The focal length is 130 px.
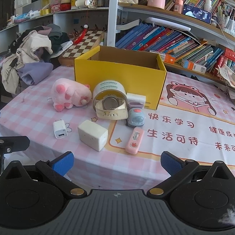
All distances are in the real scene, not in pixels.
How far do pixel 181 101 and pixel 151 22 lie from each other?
46.1cm

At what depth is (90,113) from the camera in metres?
0.344

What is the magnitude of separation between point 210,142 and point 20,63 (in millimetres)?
808

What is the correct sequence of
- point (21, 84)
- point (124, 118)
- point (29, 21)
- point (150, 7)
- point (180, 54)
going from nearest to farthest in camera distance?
point (124, 118)
point (150, 7)
point (21, 84)
point (180, 54)
point (29, 21)

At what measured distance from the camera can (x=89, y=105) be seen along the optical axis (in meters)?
0.369

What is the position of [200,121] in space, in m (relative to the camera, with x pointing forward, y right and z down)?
(0.361, 0.256, 0.010)

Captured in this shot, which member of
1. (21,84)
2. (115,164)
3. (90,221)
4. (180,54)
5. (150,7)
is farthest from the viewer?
(180,54)

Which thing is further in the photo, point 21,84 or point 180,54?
point 180,54

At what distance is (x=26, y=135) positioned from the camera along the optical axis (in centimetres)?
26.8

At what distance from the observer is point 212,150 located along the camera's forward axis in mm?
276

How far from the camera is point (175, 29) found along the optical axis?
578mm

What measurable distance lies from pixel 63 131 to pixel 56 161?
184 millimetres

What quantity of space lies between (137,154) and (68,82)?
0.787 feet

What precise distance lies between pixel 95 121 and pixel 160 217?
0.294 m

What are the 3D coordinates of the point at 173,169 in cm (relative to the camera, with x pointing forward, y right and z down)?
(10.3, 4.8, 4.4)

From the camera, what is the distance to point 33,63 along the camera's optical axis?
46.4 centimetres

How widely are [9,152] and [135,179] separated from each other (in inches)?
8.32

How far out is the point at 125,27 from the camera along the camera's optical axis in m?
0.609

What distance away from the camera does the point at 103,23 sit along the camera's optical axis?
82.0cm

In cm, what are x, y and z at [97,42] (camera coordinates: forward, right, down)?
(63.8, -10.8, -39.9)

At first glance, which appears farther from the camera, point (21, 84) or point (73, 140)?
point (21, 84)

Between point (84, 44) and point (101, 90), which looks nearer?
point (101, 90)

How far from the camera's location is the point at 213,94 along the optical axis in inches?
20.76
